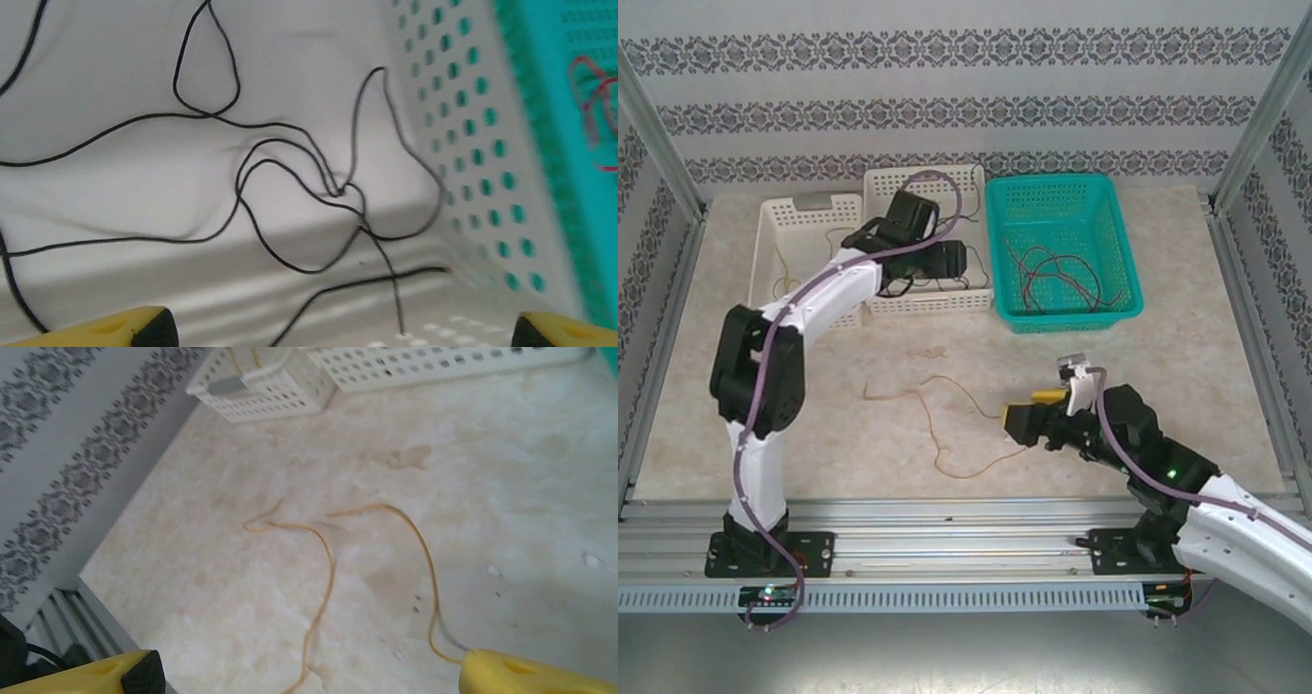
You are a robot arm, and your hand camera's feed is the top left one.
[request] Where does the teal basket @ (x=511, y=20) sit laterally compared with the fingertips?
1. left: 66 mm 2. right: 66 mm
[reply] 2
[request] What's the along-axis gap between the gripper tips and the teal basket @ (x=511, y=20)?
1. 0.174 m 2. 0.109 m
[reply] 2
